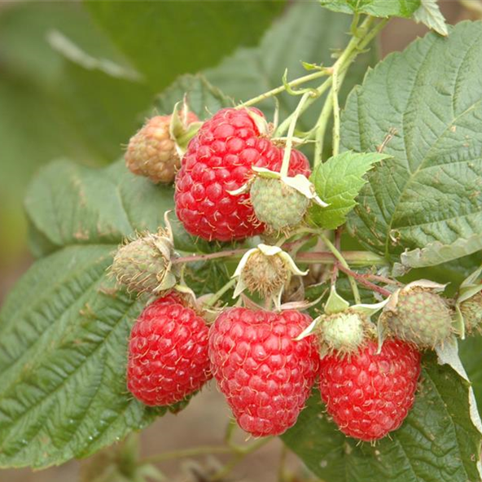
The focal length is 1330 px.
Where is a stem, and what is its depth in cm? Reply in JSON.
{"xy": [283, 88], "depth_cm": 23.3}
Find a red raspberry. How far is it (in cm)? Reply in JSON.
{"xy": [225, 175], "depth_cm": 22.9}
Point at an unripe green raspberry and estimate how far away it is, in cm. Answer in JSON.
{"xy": [155, 150], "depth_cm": 25.0}
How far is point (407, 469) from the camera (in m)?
0.249
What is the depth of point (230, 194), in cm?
22.8
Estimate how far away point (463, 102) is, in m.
0.240
